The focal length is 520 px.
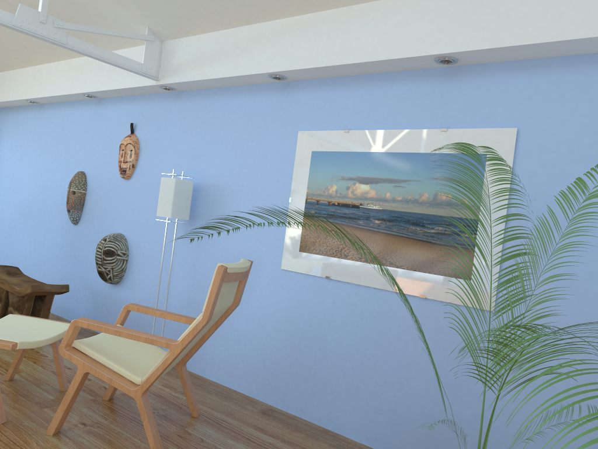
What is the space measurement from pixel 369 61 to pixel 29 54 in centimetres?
403

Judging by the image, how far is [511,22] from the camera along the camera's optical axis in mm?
2489

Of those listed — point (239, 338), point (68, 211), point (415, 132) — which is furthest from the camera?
point (68, 211)

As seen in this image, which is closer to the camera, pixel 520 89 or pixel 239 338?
pixel 520 89

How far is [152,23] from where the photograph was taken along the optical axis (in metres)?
3.99

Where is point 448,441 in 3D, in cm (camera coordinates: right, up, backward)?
(78, -114, -272)

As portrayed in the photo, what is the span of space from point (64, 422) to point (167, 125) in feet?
8.16

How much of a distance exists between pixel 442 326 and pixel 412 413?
0.52m

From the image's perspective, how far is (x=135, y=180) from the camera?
181 inches

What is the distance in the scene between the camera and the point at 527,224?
2564mm

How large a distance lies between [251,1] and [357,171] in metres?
1.31

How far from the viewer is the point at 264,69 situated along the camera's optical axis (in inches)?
137

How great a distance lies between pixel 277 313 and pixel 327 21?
1.89 m

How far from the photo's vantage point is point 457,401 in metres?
2.71

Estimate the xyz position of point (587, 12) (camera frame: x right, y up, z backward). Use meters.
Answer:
(1.28, 0.94, -2.29)

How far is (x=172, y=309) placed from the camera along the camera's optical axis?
13.7 ft

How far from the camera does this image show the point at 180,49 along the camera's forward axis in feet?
13.3

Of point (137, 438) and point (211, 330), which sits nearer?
point (137, 438)

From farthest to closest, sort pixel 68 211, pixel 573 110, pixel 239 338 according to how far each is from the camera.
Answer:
pixel 68 211
pixel 239 338
pixel 573 110

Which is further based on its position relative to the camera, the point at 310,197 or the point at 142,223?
the point at 142,223

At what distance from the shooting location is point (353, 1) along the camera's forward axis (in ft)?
9.96

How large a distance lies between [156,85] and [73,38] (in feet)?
2.44

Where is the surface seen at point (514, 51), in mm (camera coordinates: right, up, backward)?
(1056, 849, -2540)
